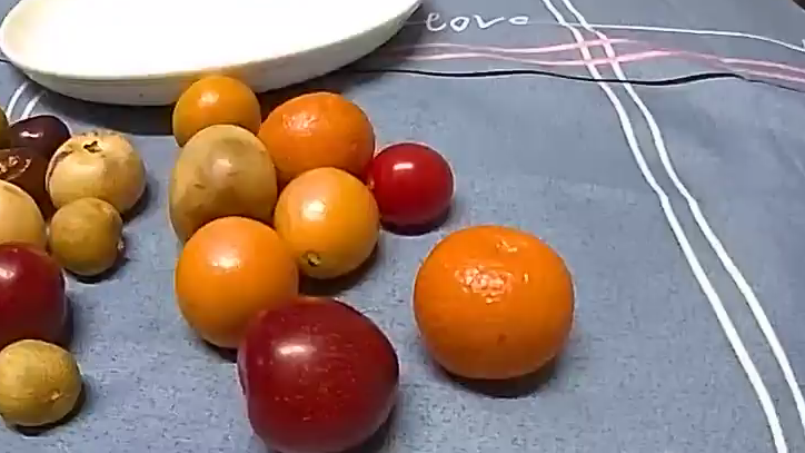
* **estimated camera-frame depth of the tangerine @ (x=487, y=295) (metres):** 0.18
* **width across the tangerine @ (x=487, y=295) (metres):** 0.04
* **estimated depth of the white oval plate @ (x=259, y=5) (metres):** 0.41
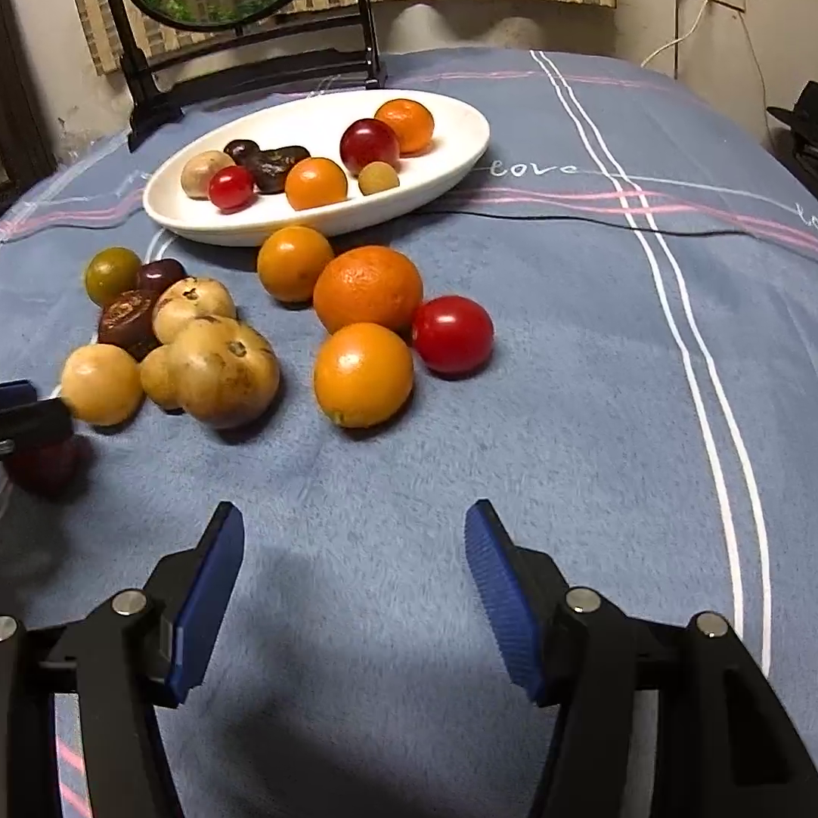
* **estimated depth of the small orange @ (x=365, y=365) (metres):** 0.15
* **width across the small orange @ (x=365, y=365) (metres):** 0.03
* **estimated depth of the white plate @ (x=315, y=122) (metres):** 0.38
